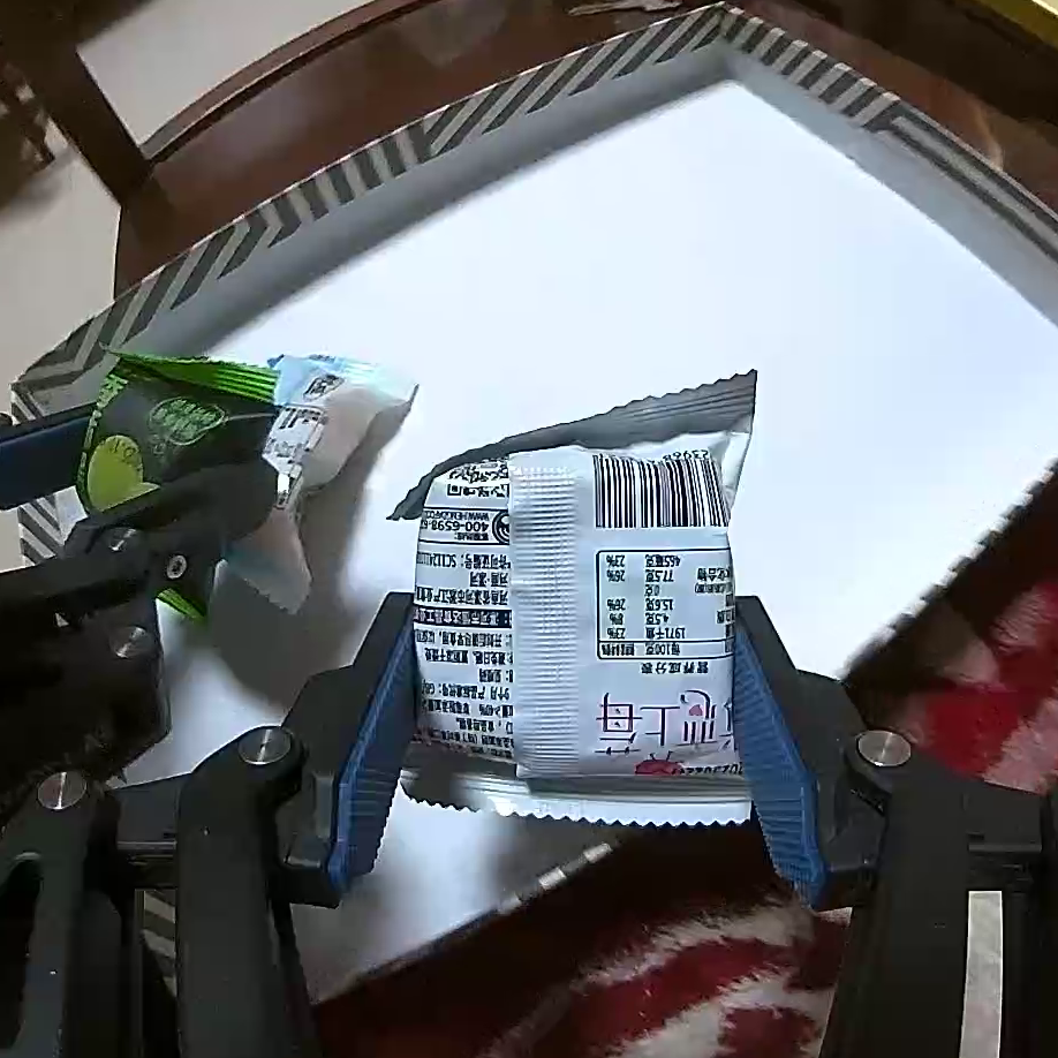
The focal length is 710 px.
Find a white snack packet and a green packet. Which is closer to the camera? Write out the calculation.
White snack packet: pixel (543, 667), depth ≈ 10.3 cm
Green packet: pixel (165, 417), depth ≈ 13.7 cm
Compare the depths: 10.3 < 13.7
Closer to the camera: white snack packet
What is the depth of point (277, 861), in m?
0.060
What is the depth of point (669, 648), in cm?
10.2
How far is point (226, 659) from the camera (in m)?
0.181
